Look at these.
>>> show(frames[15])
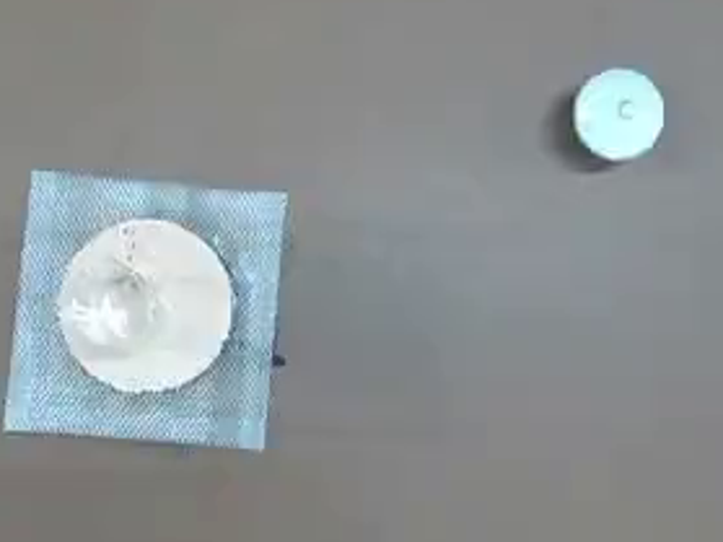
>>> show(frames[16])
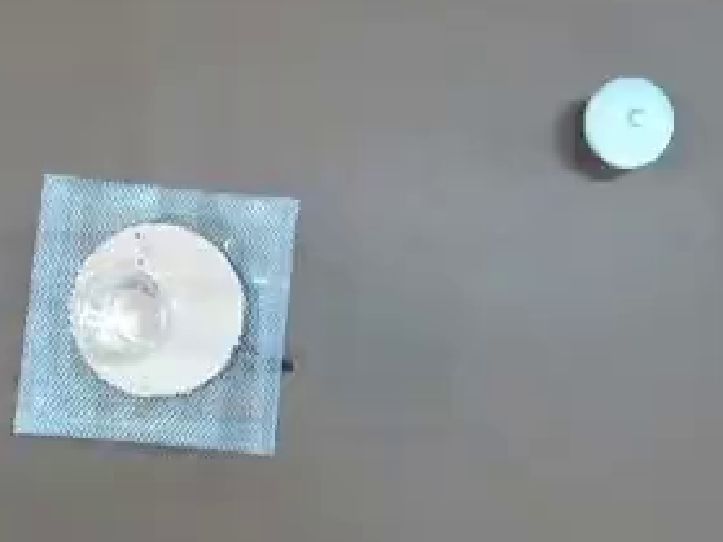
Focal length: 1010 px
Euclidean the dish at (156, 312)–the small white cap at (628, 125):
30.0 centimeters.
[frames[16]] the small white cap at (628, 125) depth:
58.5 centimeters.
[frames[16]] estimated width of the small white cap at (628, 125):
5.5 centimeters.
